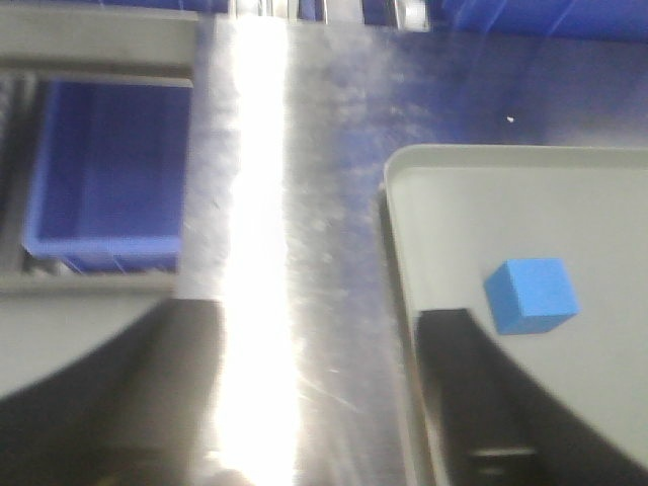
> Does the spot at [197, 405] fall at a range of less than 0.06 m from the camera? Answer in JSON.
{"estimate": false}
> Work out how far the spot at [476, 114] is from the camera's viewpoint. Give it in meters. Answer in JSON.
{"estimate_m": 0.393}
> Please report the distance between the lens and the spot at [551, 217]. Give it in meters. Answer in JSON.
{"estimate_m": 0.347}
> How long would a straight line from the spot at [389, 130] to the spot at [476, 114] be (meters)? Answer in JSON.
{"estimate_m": 0.075}
